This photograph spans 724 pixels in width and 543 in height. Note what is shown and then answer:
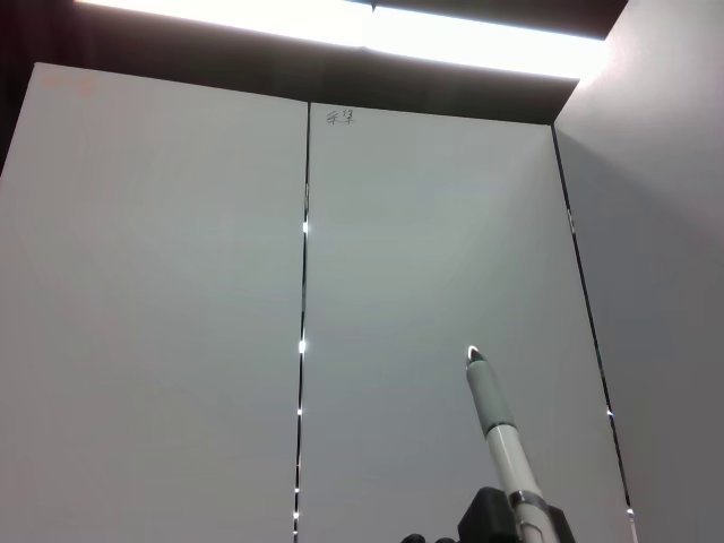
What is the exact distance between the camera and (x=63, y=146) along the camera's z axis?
93.1 cm

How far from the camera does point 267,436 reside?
815mm

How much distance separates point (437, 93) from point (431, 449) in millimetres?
2625

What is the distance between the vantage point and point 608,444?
88.5 cm

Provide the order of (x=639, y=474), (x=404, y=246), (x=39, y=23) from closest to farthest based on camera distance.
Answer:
(x=639, y=474) < (x=404, y=246) < (x=39, y=23)

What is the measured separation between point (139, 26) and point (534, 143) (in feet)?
7.42

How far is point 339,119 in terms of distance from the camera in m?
1.06

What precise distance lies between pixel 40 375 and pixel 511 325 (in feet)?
1.96

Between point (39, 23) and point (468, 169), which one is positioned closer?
point (468, 169)

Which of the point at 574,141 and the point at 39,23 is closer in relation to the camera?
the point at 574,141

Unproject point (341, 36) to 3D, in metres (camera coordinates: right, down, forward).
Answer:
(-0.114, -0.939, 2.730)

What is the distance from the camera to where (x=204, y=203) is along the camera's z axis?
942mm

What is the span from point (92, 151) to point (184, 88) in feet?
0.56

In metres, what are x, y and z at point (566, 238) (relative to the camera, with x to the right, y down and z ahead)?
(0.297, -0.053, 1.038)

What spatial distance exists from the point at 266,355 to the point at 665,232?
50.7 centimetres

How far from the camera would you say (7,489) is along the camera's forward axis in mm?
727

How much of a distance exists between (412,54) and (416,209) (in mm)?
1997

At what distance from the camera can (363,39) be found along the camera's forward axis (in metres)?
2.75

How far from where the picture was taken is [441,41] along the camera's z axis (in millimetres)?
2780

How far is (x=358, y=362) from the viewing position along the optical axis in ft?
2.90

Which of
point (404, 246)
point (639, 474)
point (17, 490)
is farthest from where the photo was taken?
point (404, 246)

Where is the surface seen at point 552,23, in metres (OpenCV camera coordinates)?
(0.808, -1.107, 3.054)

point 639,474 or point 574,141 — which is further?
point 574,141
